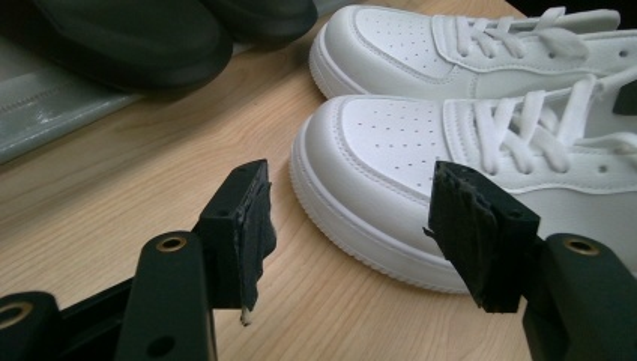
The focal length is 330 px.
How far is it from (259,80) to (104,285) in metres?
0.163

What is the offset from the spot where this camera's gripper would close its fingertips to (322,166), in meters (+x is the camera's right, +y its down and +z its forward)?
(-0.008, -0.009, 0.054)

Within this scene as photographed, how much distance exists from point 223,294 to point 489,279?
0.198ft

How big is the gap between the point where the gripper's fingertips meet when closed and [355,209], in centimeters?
5.3

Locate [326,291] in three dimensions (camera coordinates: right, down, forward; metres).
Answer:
(0.004, 0.060, 0.177)

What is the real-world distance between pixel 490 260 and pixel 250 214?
56 mm

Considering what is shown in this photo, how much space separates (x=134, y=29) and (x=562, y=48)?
0.898ft

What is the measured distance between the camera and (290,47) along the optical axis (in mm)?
271

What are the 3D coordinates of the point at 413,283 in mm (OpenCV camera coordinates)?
(52, 56, 179)

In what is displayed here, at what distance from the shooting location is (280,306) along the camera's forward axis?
6.55 inches

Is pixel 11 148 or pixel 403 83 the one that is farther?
pixel 403 83

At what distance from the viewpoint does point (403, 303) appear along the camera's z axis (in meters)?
0.187

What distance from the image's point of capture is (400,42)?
222 millimetres

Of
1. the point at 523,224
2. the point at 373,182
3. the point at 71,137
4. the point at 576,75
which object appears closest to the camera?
the point at 523,224

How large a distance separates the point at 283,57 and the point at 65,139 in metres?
0.158

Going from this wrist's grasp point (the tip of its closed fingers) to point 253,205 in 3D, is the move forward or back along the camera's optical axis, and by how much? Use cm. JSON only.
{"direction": "back", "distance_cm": 3.0}

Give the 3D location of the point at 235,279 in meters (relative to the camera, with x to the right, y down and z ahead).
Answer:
(-0.019, 0.022, 0.072)

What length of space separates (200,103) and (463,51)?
0.599ft

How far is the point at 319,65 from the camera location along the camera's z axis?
23.6 centimetres

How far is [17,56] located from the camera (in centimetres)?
18.5

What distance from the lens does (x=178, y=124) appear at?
202 mm

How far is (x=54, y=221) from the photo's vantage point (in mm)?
155

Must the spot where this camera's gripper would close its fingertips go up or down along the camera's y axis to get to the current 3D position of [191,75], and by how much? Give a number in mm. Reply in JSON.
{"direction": "up", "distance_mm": 61}

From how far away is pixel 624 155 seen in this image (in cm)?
16.2

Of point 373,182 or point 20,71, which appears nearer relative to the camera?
point 373,182

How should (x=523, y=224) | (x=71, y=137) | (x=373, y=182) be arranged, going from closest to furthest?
(x=523, y=224) → (x=373, y=182) → (x=71, y=137)
